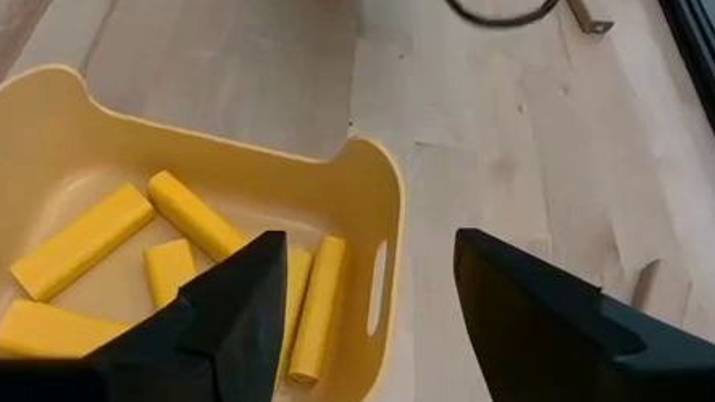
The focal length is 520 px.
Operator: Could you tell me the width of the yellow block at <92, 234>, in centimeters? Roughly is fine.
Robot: 3 cm
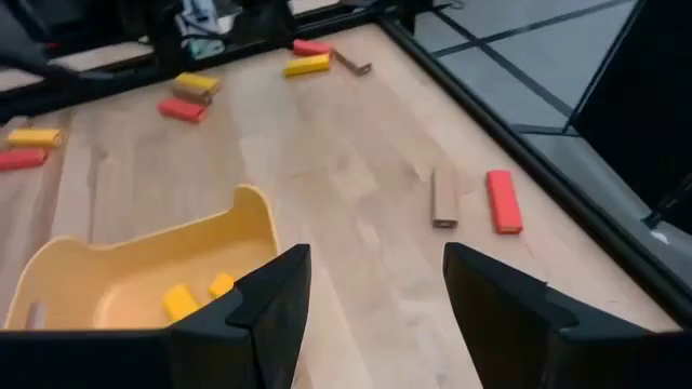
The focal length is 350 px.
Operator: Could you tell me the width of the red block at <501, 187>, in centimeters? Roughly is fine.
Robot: 3 cm
